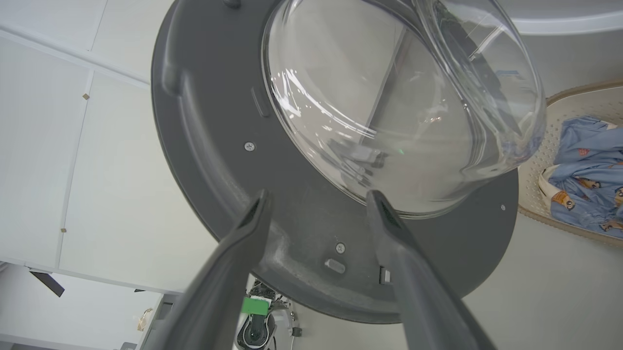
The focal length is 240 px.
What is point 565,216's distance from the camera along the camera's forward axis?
0.42m

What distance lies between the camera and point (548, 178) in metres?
0.48

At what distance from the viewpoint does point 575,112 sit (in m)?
0.49

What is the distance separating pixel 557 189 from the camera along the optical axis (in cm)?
45.5

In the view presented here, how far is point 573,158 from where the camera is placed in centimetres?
45.4

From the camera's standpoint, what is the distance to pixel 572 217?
41.2 cm

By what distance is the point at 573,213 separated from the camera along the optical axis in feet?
1.36
